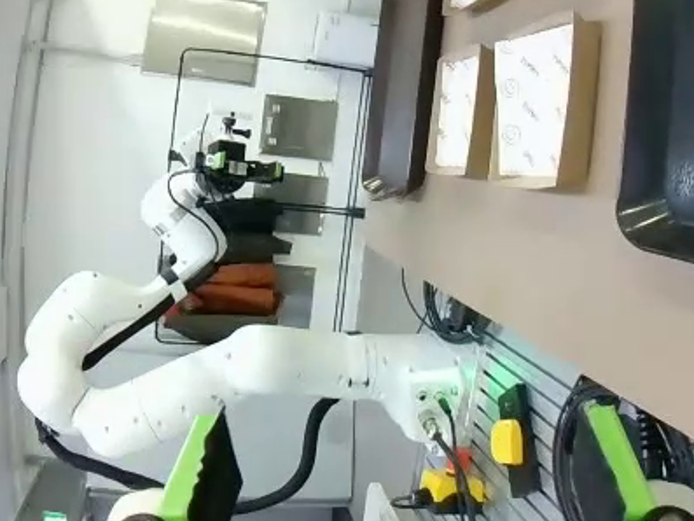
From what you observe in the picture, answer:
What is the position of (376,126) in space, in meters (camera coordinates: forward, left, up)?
(1.115, -0.052, 0.239)

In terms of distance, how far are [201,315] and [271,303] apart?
1.557 ft

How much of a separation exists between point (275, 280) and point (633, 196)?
4.128 meters

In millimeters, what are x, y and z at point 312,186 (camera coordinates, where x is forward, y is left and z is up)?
(4446, 249, 522)

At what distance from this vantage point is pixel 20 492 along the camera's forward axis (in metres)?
3.996

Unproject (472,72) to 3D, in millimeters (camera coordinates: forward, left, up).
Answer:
(693, -143, 215)

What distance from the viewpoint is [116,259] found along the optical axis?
4.193m

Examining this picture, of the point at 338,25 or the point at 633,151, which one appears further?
the point at 338,25

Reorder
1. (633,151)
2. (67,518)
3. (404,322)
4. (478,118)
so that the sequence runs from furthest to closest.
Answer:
(67,518) → (404,322) → (478,118) → (633,151)

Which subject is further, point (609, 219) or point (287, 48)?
point (287, 48)

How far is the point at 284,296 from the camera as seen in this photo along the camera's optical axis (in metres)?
4.487

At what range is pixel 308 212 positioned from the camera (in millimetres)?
4457

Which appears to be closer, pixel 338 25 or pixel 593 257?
pixel 593 257

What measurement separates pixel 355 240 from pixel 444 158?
12.397 feet

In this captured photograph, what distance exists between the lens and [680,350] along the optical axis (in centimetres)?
36.0

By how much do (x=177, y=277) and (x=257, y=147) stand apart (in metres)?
3.294

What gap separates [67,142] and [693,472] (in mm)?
4351

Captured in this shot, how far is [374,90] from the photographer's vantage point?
115.2 cm

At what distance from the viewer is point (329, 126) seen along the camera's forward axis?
4.434 m

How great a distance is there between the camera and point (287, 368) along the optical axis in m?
0.963

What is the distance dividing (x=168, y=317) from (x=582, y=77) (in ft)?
12.844

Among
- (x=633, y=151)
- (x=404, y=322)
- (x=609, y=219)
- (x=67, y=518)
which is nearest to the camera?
(x=633, y=151)

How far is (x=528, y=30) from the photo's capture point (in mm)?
539
